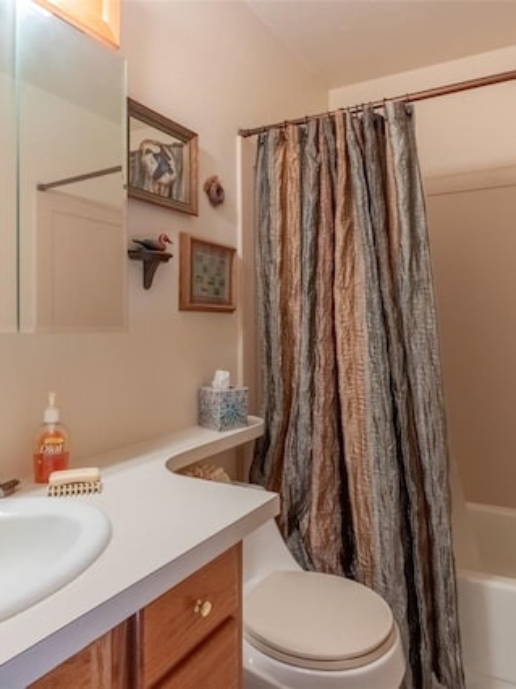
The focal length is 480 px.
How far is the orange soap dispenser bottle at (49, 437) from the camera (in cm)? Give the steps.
Edge pixels: (48, 393), (47, 483)
Physical size: about 19.5 cm
Size in pixels = sqrt((48 - 47)^2 + (483 - 393)^2) = 90 px
Distance from the camera = focal length * physical size / size in pixels = 480 * 19.5 / 90 = 104.0 cm
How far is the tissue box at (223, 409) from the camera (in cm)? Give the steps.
Edge pixels: (197, 409), (247, 409)
Physical size: about 16.2 cm
Size in pixels = 247 - 197 = 50 px
Distance from the camera = focal length * physical size / size in pixels = 480 * 16.2 / 50 = 155.5 cm
